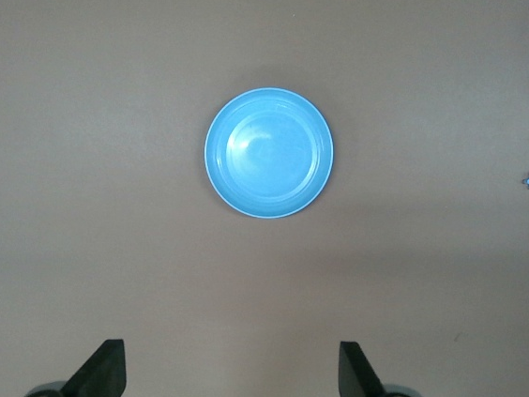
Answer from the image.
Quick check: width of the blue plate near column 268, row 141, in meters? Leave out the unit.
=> 0.197
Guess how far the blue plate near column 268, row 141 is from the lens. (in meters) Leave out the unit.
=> 0.580
